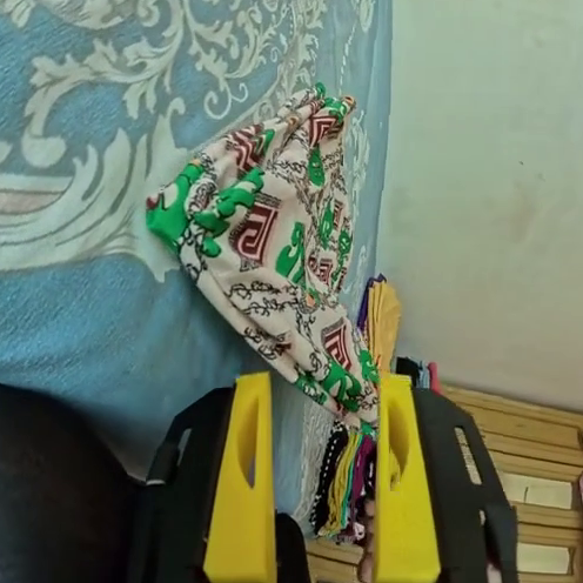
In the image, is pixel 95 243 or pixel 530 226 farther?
pixel 530 226

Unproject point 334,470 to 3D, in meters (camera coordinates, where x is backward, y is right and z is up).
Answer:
(-1.092, 0.157, -0.656)

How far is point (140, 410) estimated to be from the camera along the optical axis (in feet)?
0.584

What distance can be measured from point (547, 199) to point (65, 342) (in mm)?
1609

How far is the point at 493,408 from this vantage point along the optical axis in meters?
2.118

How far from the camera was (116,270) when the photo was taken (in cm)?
15.0

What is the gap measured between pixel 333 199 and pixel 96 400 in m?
0.480

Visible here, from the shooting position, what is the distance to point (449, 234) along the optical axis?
1.476 m

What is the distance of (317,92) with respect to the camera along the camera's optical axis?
39.8cm

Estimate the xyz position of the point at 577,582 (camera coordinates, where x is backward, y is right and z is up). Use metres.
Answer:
(-1.110, 2.077, -1.879)

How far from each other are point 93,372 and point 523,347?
2.294 metres

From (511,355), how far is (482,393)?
518 mm

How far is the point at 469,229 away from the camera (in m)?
1.419

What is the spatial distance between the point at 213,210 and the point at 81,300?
88mm

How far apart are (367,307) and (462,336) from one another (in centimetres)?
92.1

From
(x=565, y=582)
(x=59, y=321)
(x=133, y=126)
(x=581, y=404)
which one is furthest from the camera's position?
(x=581, y=404)

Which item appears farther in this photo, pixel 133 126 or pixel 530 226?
pixel 530 226

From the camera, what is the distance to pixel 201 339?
0.758 ft

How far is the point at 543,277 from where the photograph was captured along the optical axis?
4.624ft

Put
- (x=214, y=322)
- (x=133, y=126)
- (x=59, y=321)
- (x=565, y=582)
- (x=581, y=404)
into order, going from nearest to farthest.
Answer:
(x=59, y=321), (x=133, y=126), (x=214, y=322), (x=565, y=582), (x=581, y=404)

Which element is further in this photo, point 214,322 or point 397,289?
point 397,289

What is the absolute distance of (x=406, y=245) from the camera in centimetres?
161.1

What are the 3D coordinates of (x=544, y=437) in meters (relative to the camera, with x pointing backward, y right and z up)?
(-1.868, 1.942, -0.983)
